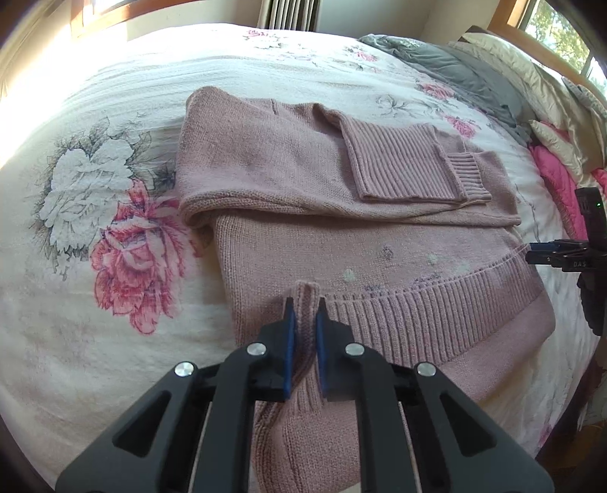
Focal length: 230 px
**Give me the range from the camera to the pink knitted sweater at <303, 182>. Answer in centimetres.**
The pink knitted sweater at <303, 182> sits about 19.9 cm away.

**Point <150, 250> is how far from the camera in centimetres?**
Around 14.8 cm.

**depth check: point <360, 197> vs point <435, 149>, which is farther**
Point <435, 149>, I'd say.

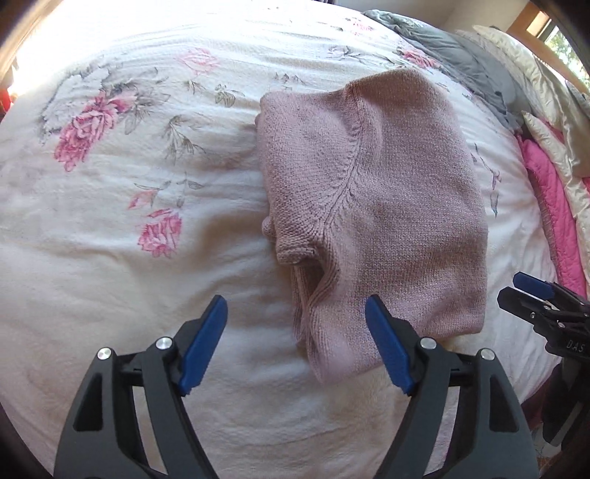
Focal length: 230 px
**Give me the range from the camera to the dusty-pink knitted sweater at <369, 206>. Answer in centimetres.**
The dusty-pink knitted sweater at <369, 206> sits about 16.3 cm away.

**Point <359, 299> is how far from the camera in centimetres?**
Around 15.2 cm.

**depth check: point <117, 229> vs point <138, 120>, which is farther**
Point <138, 120>, I'd say.

